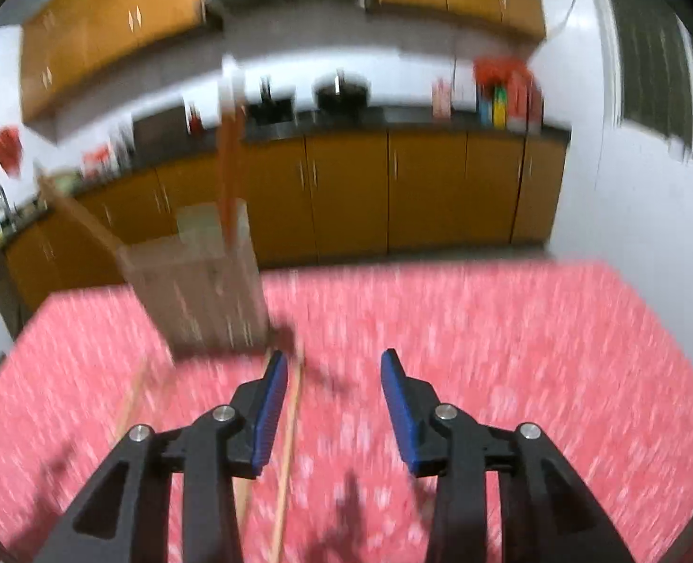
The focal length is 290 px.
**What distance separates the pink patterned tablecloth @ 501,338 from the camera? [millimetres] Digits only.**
316

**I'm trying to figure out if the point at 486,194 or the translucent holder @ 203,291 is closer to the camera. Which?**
translucent holder @ 203,291

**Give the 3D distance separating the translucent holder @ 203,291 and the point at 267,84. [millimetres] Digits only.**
1416

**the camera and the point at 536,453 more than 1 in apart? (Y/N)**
Y.

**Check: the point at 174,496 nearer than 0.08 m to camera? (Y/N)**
N.

